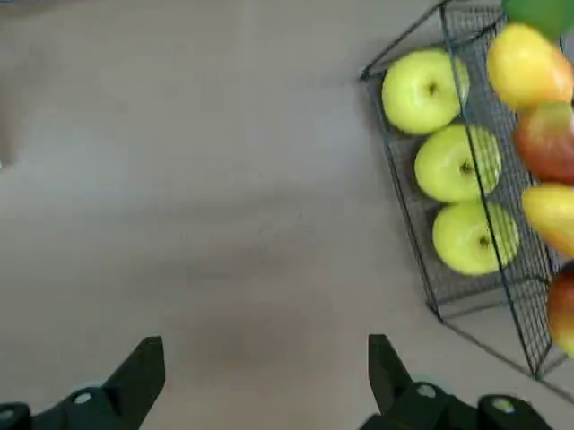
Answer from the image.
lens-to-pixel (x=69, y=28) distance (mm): 565
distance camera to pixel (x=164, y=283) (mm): 622
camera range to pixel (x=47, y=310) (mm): 646
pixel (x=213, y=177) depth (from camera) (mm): 586
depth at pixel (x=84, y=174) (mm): 601
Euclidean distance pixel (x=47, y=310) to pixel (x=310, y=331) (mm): 493
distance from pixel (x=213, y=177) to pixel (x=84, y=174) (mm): 230
